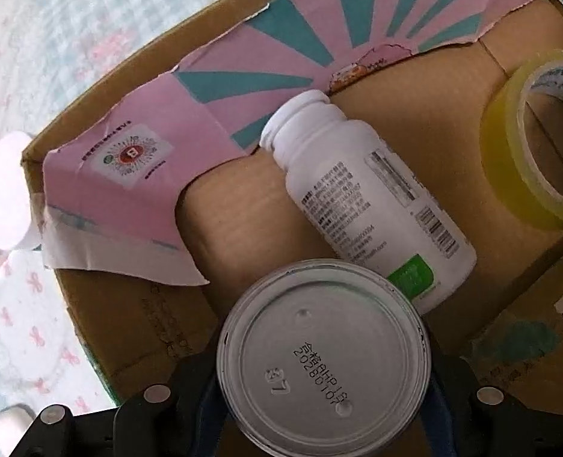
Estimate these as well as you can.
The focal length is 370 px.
What's the depth to the surface at [495, 122]?
Answer:
Around 14.4 cm.
What's the depth to the surface at [379, 171]?
Answer:
Around 13.2 cm.
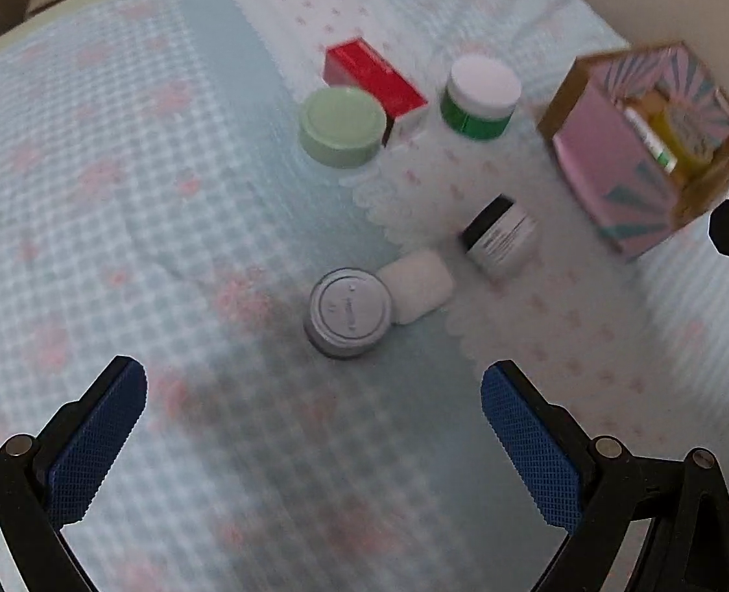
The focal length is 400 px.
What's the depth to the surface at [124, 572]?
Answer:
Around 18.9 cm.
What's the depth to the surface at [482, 581]?
Answer:
Around 22.0 cm.
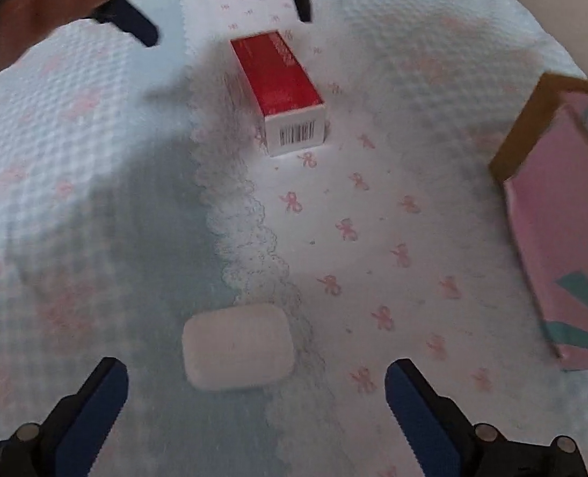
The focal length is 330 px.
What's the depth to the surface at [155, 39]?
Answer:
Around 17.4 cm.
What's the depth to the surface at [34, 116]?
Answer:
Around 26.8 cm.
